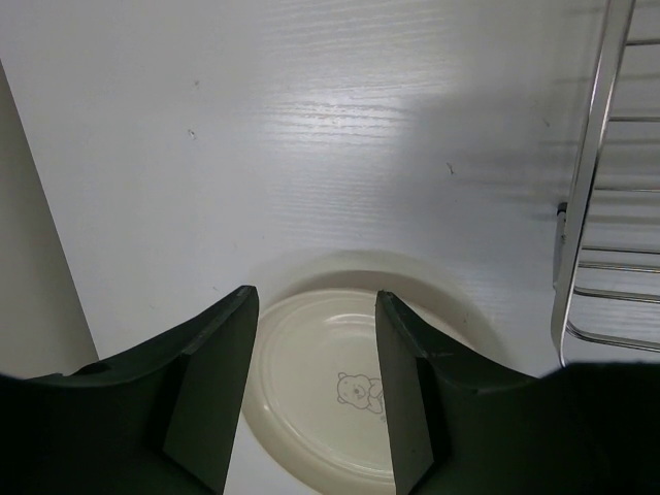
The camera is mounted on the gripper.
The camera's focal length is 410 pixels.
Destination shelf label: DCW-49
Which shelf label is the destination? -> DCW-49
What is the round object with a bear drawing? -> It is a cream-colored plate.
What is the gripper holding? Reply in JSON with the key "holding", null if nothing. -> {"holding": null}
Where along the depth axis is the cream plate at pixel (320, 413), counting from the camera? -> 33.1 cm
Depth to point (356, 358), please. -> 29.8 cm
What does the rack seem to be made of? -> Shiny metal wire
